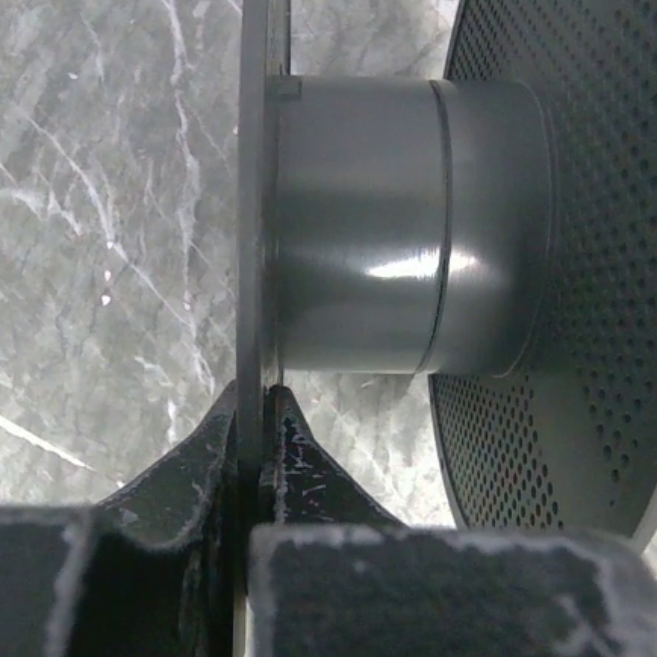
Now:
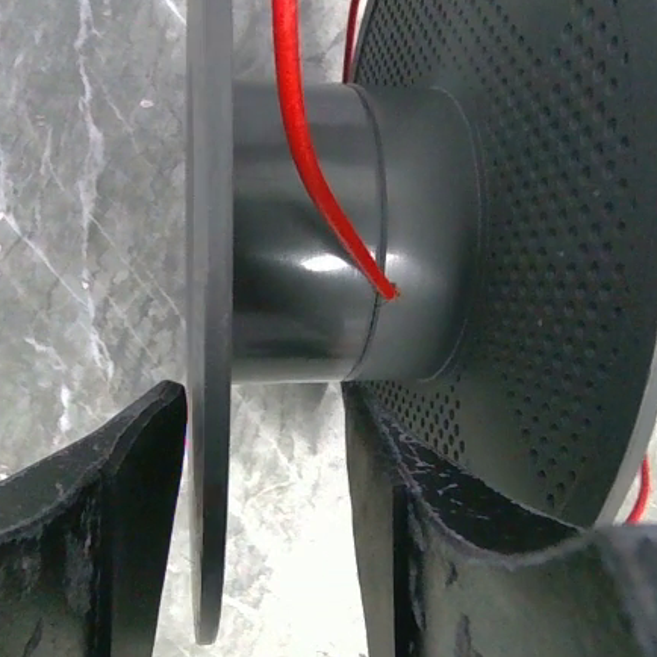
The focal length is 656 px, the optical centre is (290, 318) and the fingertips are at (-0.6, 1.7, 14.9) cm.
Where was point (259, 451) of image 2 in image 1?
[355, 463]
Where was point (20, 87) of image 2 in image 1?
[123, 124]
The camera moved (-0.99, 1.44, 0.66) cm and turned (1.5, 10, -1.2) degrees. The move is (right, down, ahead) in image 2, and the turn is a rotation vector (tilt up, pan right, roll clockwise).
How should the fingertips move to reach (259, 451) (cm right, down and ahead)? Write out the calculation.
Match in image 1: (355, 463)
Lens distortion: small
Without the rotation = (355, 463) rotated by (-1.5, -10, 1.2) degrees = (237, 481)
Parallax in y = 481 - 451 = 30 px
Pixels from centre = 481 - 318 = 163 px
Depth = (focal length · move down - pixels from centre · move ahead) / parallax = (656 · 1.44 - 163 · 0.66) / 30 = (944.64 - 107.58) / 30 = 837.06 / 30 = 27.9 cm
Right of the camera = (x - centre x) · depth / focal length = (259 - 290) · 27.9 / 656 = -1.3 cm
Down from the camera = (y - centre y) · depth / focal length = (451 - 318) · 27.9 / 656 = 5.7 cm
From the fingertips = (right, down, depth) - fingertips = (-1.3, 5.7, 27.9) - (-0.6, 1.7, 14.9) = (-0.7, 4.0, 13.0) cm
Is that point where the fingertips would close? no
